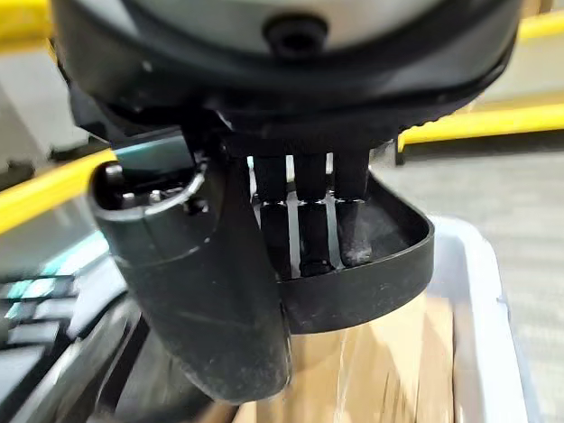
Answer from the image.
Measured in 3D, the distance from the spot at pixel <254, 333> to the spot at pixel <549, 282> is 37 in.
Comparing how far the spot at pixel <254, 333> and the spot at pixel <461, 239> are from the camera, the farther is the spot at pixel <461, 239>.
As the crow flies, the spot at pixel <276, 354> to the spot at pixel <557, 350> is 31 in.
